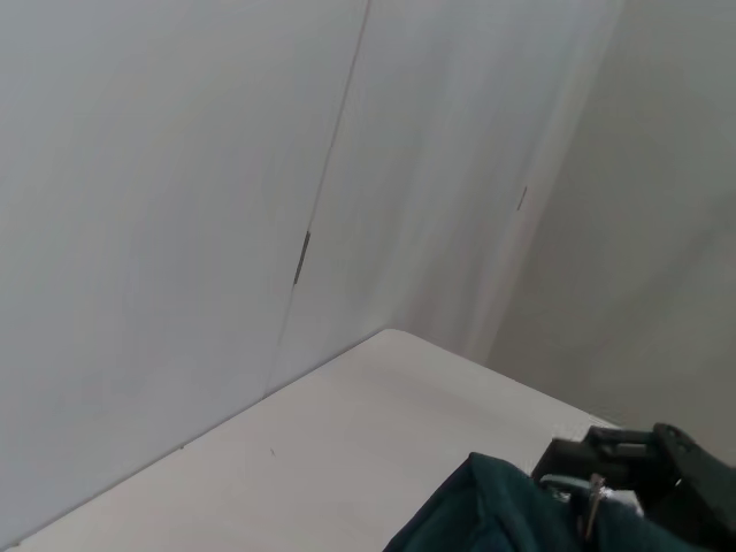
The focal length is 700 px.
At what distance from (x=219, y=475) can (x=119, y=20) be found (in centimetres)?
30.7

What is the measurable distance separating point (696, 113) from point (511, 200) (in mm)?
553

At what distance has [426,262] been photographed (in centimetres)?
81.2

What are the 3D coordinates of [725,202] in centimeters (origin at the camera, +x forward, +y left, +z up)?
(139.6, -71.9, 15.1)

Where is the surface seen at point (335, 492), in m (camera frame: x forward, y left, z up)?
(0.498, 0.018, -0.152)

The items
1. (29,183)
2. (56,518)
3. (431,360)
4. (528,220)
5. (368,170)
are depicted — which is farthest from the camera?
(528,220)

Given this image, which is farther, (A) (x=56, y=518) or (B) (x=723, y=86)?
(B) (x=723, y=86)

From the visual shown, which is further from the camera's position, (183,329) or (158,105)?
(183,329)

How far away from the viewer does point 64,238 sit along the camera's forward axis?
0.298m

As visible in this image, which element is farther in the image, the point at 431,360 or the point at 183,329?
the point at 431,360

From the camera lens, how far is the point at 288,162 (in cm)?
43.6

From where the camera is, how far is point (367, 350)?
0.748 meters

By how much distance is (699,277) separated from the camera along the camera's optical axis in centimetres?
143.9

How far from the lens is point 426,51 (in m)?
0.560

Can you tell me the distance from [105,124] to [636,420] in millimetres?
1487

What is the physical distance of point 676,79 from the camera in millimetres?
1394

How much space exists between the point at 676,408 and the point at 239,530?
131.5cm

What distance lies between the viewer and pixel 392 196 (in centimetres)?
62.5

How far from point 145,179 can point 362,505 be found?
0.930 feet

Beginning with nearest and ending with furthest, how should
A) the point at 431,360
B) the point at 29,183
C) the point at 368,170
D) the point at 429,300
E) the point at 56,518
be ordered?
1. the point at 29,183
2. the point at 56,518
3. the point at 368,170
4. the point at 431,360
5. the point at 429,300

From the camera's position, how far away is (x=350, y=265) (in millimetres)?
604

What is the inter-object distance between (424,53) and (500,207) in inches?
20.43

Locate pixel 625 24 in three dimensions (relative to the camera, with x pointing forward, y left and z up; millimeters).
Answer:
(1416, -529, 510)
